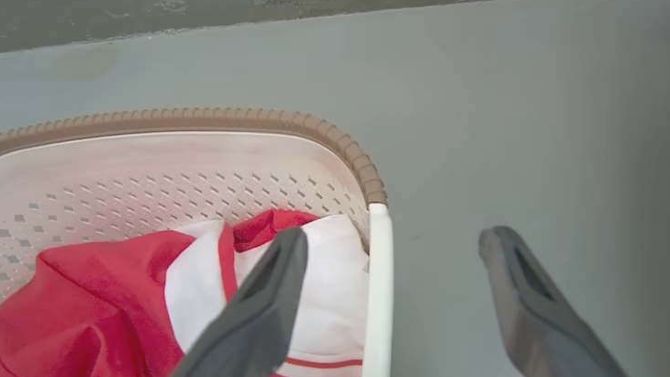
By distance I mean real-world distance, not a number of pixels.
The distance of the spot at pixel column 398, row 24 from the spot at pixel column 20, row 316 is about 396 millimetres.
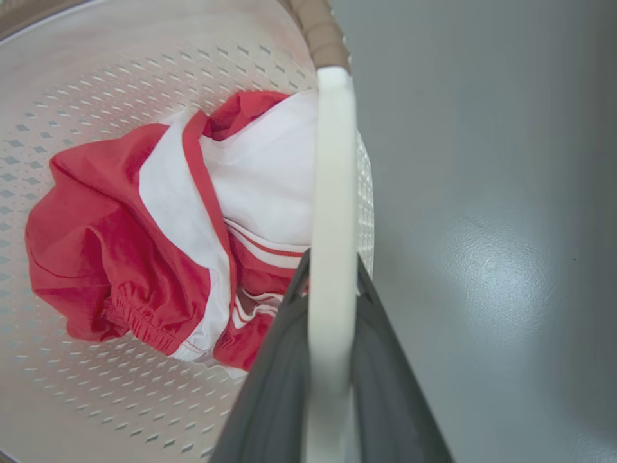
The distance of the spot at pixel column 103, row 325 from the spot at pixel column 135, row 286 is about 62 millimetres.
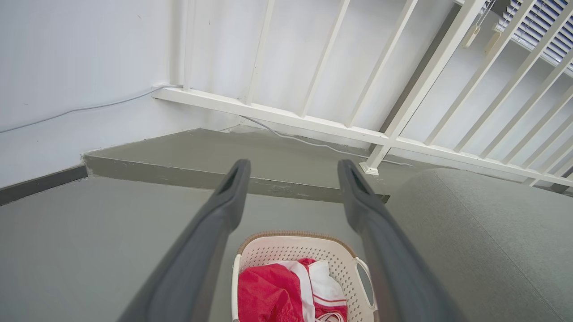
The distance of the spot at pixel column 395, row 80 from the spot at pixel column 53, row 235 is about 1295 millimetres.
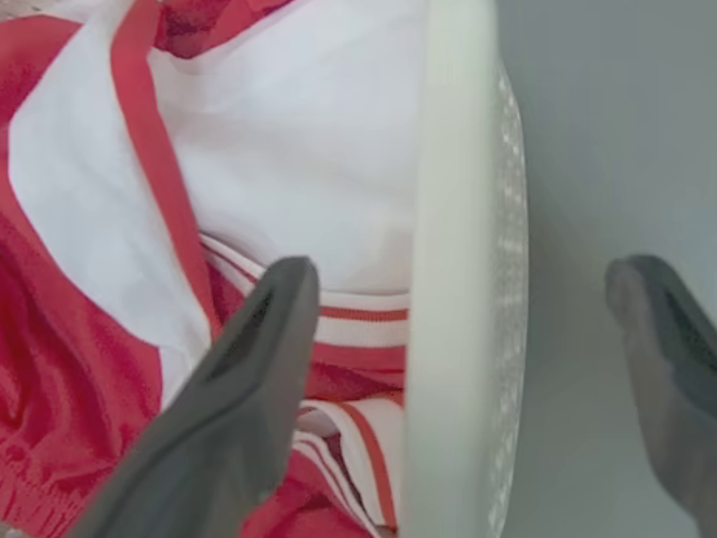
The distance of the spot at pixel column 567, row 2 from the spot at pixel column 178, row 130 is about 127 millimetres.
